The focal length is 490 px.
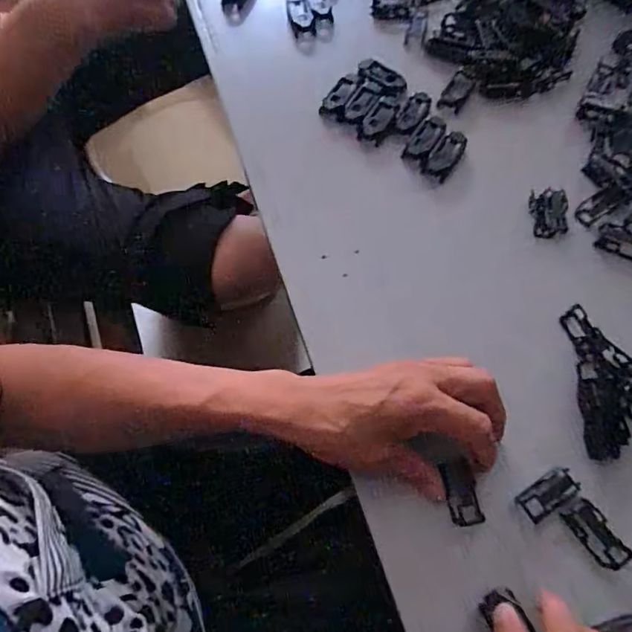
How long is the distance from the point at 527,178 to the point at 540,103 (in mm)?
98

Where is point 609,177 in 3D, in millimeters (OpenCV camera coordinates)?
(253, -120, 424)

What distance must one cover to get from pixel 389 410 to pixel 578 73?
40.6 cm

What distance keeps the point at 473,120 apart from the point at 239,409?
33.5cm

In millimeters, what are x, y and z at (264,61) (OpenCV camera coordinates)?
(-51, -253, 488)

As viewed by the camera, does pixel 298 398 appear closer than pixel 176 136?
Yes

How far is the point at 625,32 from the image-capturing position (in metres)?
0.484

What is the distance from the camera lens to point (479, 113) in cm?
45.3

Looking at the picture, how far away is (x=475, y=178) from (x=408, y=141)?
0.067m

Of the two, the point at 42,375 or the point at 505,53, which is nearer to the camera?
the point at 42,375

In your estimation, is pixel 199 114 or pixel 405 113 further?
pixel 199 114

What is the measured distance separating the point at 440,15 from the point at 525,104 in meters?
0.140

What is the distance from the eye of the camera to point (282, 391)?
1.014ft

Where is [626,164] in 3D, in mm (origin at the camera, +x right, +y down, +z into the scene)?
(271, -132, 429)

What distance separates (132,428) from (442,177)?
12.41 inches

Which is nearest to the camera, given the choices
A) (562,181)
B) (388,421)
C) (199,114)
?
(388,421)

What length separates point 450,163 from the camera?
427 millimetres

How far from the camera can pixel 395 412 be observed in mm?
285

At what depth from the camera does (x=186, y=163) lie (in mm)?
953

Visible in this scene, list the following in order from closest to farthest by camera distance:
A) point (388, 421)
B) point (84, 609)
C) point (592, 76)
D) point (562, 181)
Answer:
point (84, 609)
point (388, 421)
point (562, 181)
point (592, 76)

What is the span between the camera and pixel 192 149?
932mm

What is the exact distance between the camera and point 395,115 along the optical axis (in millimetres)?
442

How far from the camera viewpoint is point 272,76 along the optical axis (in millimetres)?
478
